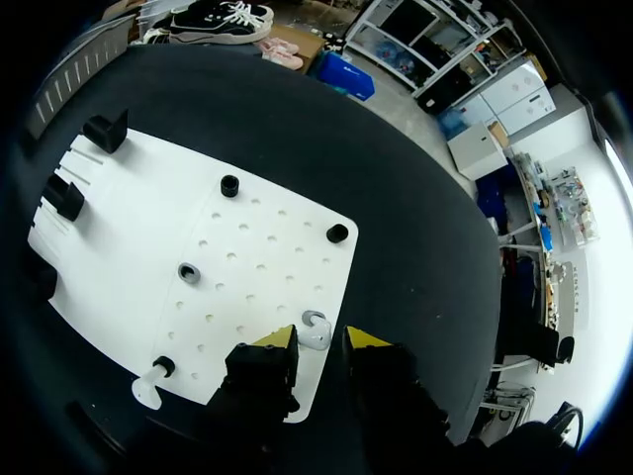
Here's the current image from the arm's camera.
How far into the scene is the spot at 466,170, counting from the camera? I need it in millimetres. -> About 1851 millimetres.
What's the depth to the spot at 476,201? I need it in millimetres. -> About 2002 millimetres.
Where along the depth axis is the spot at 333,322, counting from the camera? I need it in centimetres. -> About 13.8 centimetres.
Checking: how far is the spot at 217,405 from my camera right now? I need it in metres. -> About 0.052 metres.
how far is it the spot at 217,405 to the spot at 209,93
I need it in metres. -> About 0.240 metres.
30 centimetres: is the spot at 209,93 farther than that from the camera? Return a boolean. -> False
